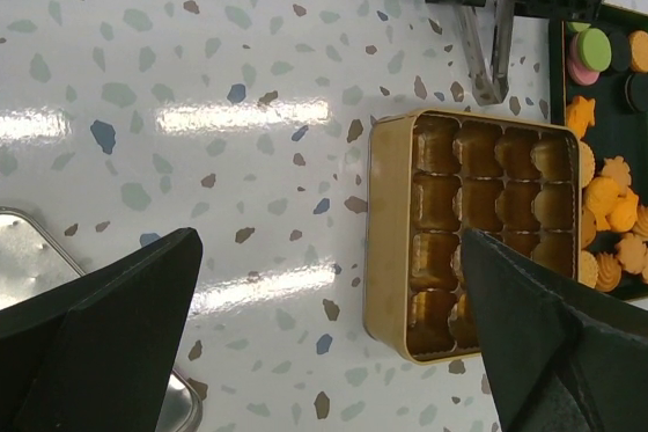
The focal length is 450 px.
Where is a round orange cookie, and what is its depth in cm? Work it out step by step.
Location: (630, 249)
Edge pixels: (631, 233), (631, 272)
Size in pixels = 272 - 233 = 39 px
True size ≈ 4.2 cm
Distance from the camera = focal length * true size / size in pixels = 450 * 4.2 / 39 = 48.5 cm
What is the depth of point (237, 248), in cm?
31.3
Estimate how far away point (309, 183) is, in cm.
33.9
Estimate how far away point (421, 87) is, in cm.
38.9
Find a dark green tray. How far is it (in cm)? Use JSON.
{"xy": [638, 137], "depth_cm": 52.0}
